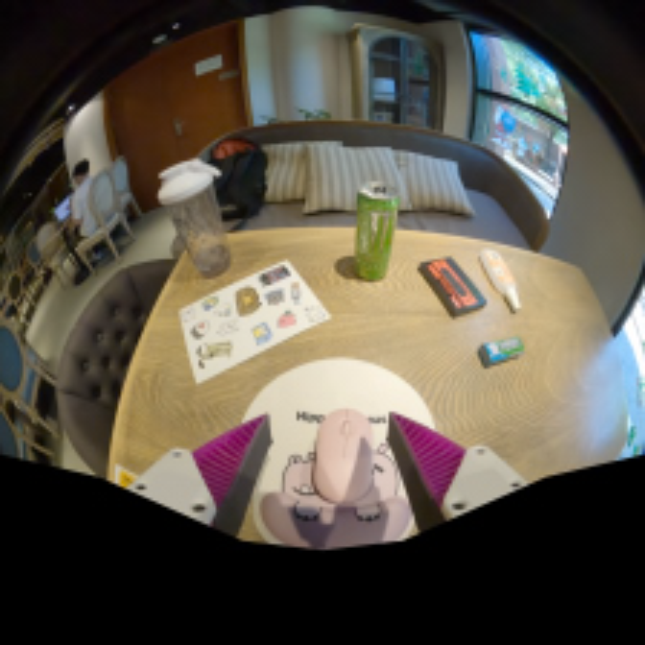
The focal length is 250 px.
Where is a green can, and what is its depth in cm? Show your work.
Position in the image: (372, 234)
Edge pixels: (358, 230), (393, 233)
Size in the image = sqrt((393 - 358)^2 + (233 - 230)^2) = 35 px
Real size ≈ 4.9 cm
Distance from the camera = focal length * real size / size in the image = 250 * 4.9 / 35 = 35.0 cm
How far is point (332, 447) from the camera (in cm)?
23.9
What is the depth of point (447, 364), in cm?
30.9
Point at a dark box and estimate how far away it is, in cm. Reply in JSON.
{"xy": [450, 283], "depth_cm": 37.8}
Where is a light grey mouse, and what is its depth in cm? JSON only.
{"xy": [326, 462], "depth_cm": 23.0}
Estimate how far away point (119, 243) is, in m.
2.25
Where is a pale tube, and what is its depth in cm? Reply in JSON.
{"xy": [502, 277], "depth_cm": 37.8}
